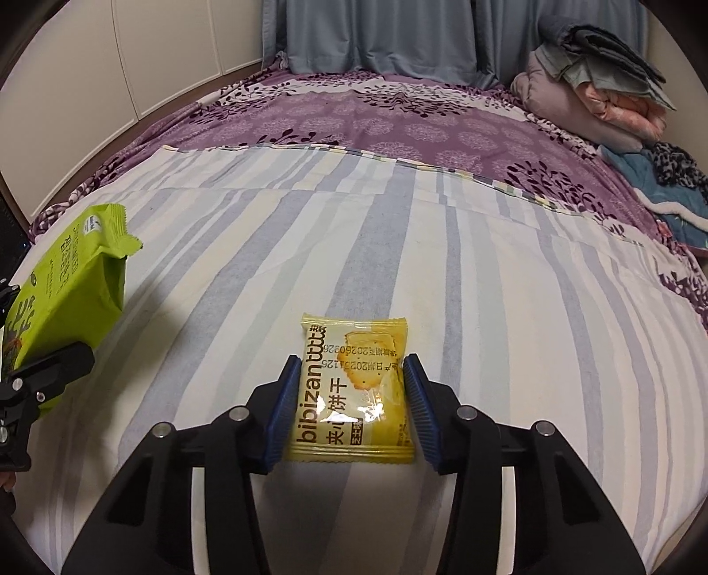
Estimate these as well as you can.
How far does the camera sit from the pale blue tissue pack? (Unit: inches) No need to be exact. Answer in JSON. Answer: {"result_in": null}
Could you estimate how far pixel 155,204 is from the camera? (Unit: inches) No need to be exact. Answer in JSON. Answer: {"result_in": 10}
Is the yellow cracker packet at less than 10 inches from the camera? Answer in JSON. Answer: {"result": true}
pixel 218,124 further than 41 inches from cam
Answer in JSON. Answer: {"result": false}
